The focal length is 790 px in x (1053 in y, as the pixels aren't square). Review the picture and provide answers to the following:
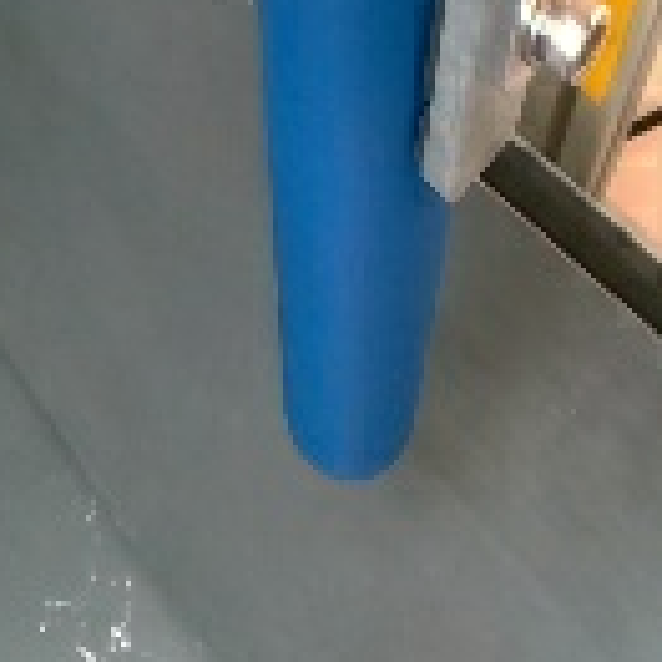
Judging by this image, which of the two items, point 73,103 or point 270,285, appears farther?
point 73,103

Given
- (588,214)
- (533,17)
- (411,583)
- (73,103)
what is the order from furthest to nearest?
1. (73,103)
2. (411,583)
3. (588,214)
4. (533,17)

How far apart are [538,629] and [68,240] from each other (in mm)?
262

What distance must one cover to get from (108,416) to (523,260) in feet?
0.700

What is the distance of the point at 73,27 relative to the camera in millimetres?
392

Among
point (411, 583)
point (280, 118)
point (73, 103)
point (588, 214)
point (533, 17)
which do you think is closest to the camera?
point (533, 17)

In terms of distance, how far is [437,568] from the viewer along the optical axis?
0.315 meters

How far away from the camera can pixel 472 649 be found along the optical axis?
310mm

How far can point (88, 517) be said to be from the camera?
0.402 metres

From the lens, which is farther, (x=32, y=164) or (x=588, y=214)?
(x=32, y=164)

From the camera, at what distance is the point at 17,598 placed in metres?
0.387

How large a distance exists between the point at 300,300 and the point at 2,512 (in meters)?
0.285

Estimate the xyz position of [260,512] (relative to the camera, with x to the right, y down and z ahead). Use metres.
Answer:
(-0.031, 0.059, 0.353)

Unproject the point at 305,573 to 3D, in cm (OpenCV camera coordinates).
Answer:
(-1.1, 7.6, 34.4)

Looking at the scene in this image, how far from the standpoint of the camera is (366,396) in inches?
7.67

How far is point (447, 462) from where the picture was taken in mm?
309

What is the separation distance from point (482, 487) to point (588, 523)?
0.039 metres

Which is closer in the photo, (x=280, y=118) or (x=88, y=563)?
(x=280, y=118)

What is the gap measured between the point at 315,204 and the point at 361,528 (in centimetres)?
19.5

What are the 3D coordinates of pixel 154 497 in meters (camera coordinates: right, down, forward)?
(-0.084, 0.059, 0.382)

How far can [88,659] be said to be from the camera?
37.7 cm

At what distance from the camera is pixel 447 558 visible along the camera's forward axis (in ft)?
1.025

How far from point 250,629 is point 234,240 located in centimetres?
12.9
